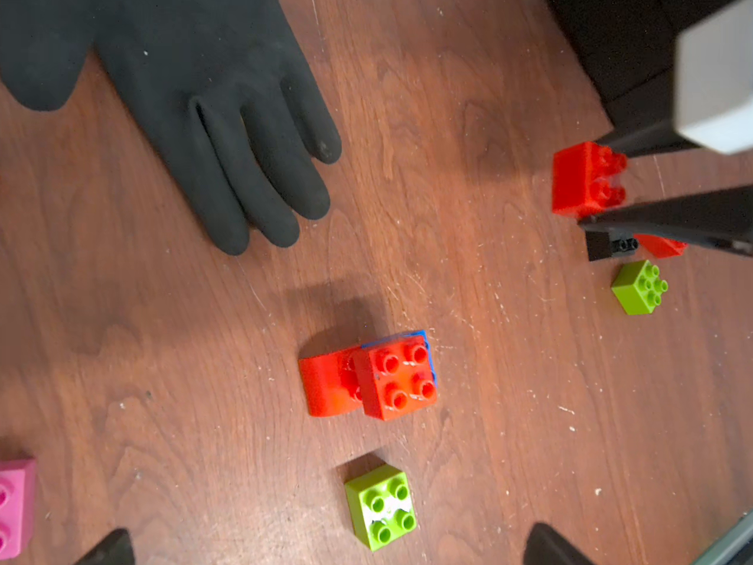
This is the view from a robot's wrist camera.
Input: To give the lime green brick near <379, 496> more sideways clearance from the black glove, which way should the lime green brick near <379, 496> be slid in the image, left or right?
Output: right
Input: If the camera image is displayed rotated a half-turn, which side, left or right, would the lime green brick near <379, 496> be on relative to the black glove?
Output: left
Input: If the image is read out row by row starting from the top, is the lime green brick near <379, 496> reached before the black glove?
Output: no
